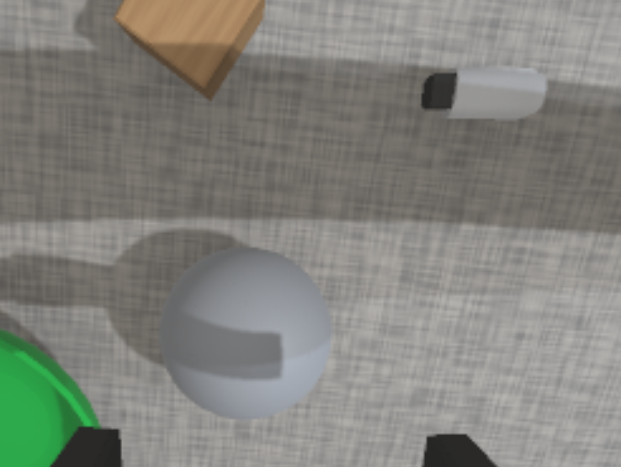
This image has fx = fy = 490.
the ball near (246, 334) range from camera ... 16.3cm.
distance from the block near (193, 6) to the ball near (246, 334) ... 11.3cm.
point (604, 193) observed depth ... 24.9cm.
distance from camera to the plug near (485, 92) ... 21.8cm.
